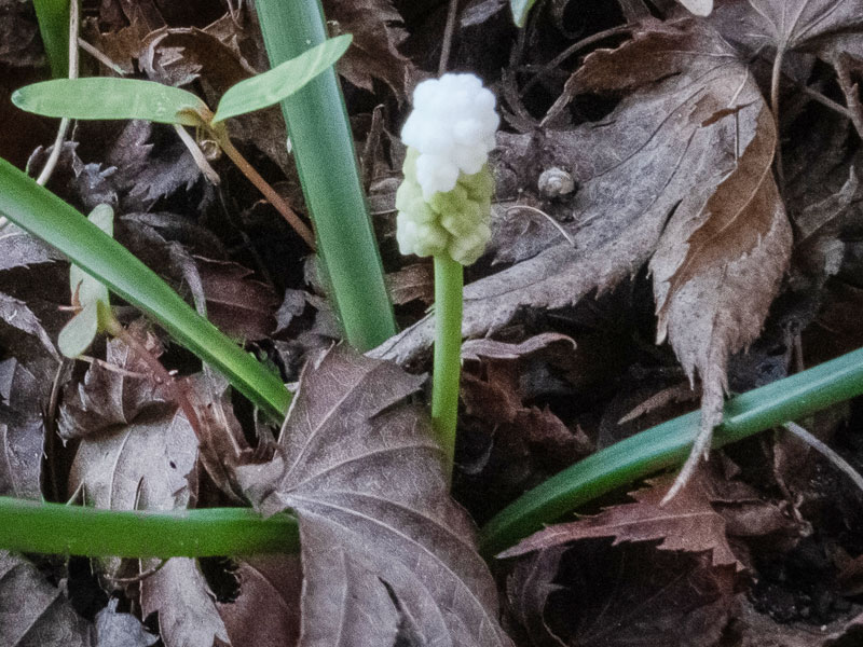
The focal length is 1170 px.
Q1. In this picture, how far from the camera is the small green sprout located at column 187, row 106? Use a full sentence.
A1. The estimated depth of the small green sprout located at column 187, row 106 from the camera is 126 mm.

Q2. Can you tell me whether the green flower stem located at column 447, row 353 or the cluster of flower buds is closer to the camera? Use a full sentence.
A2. The green flower stem located at column 447, row 353 and the cluster of flower buds differ in depth, and the closer of them is the cluster of flower buds.

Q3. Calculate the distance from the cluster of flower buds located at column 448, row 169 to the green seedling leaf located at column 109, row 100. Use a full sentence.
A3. Taking depth into account, the cluster of flower buds located at column 448, row 169 and the green seedling leaf located at column 109, row 100 are 37 mm apart.

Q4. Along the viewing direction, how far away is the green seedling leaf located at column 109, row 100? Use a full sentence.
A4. The range from the camera to the green seedling leaf located at column 109, row 100 is 119 mm.

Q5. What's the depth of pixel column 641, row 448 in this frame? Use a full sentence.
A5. Pixel column 641, row 448 is at a depth of 134 mm.

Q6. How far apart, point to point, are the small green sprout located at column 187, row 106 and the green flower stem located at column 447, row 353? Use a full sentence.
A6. The straight-line distance between the small green sprout located at column 187, row 106 and the green flower stem located at column 447, row 353 is 39 mm.

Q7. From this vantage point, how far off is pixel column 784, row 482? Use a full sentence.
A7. The estimated depth of pixel column 784, row 482 from the camera is 148 mm.

